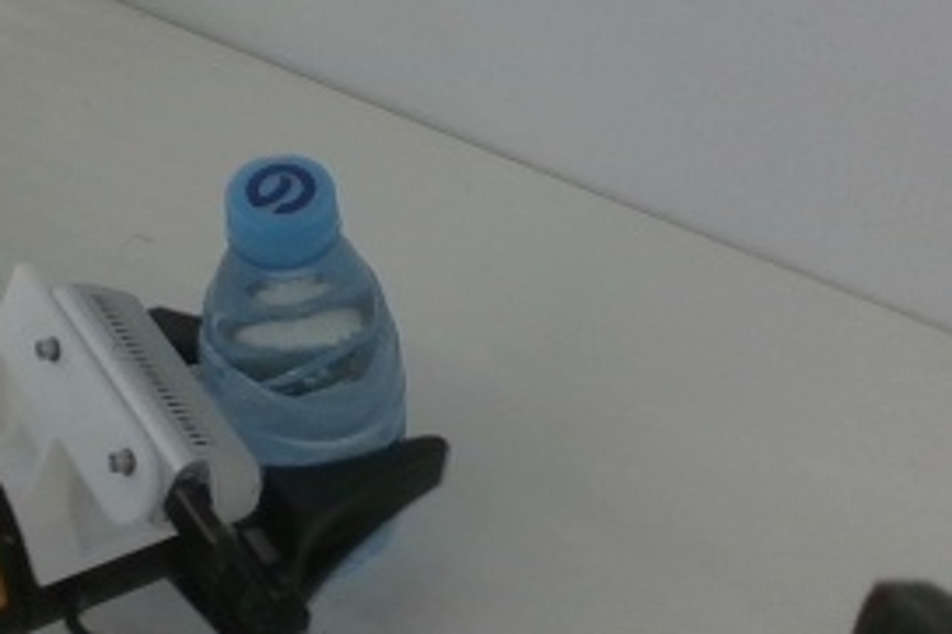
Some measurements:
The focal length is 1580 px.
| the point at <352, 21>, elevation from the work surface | 1.4 inches. |
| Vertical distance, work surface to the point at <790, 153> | 2.4 inches. |
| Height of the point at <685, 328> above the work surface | 0.0 inches. |
